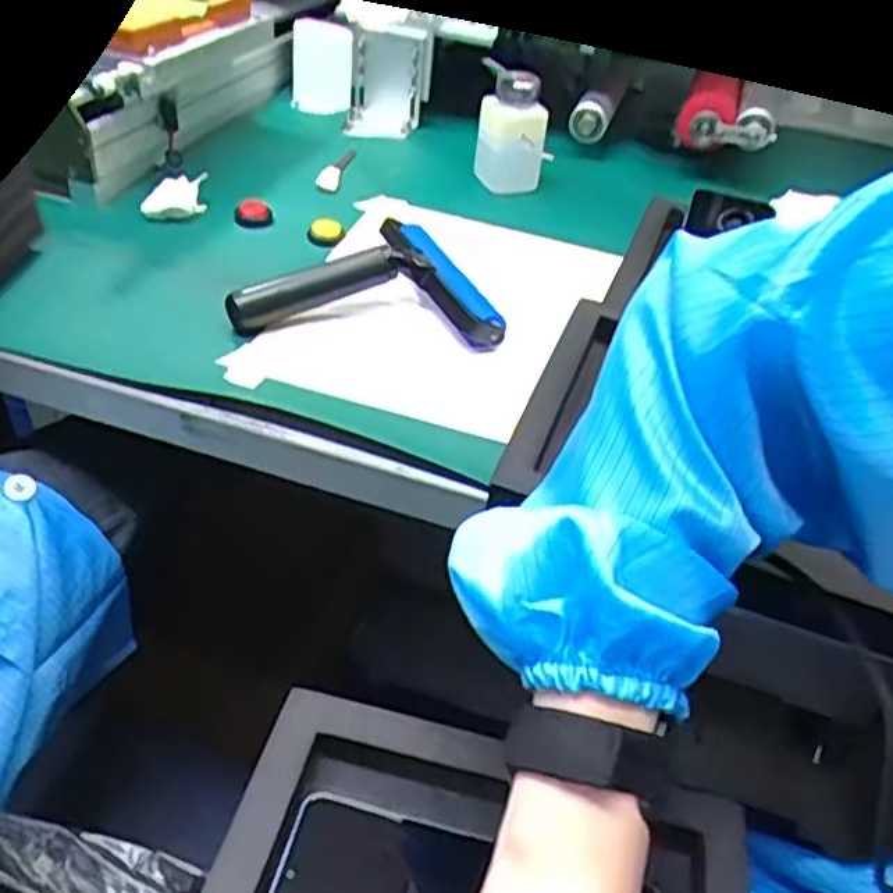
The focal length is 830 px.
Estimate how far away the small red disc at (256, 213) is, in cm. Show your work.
Endpoints: (234, 213), (272, 213)
True size ≈ 3.4 cm
Size in pixels = 272 - 234 = 38 px
Distance from the camera = focal length * true size / size in pixels = 830 * 3.4 / 38 = 74.3 cm
